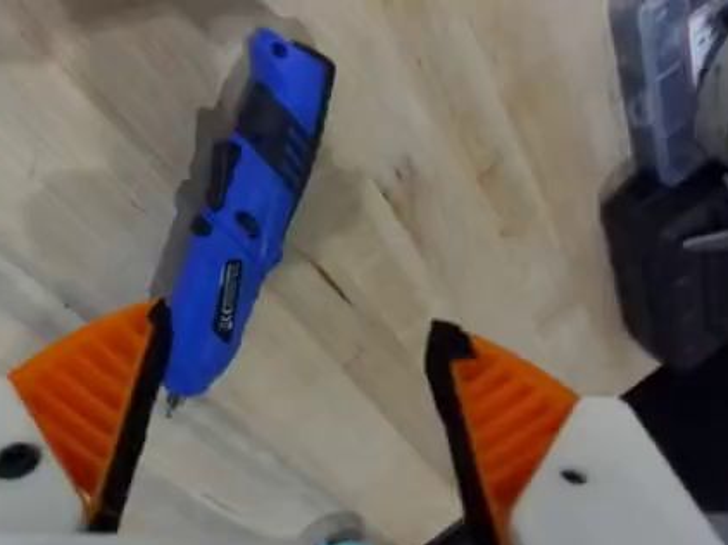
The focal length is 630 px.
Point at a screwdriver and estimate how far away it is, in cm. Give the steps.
Pixel: (245, 238)
Edges: (178, 399), (301, 43)
Size in the image = sqrt((301 - 178)^2 + (399 - 43)^2) = 377 px
Real size ≈ 19.9 cm
Distance from the camera = focal length * real size / size in the image = 630 * 19.9 / 377 = 33.3 cm
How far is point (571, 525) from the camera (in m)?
0.134
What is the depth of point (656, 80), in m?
0.372
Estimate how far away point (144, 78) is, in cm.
30.2
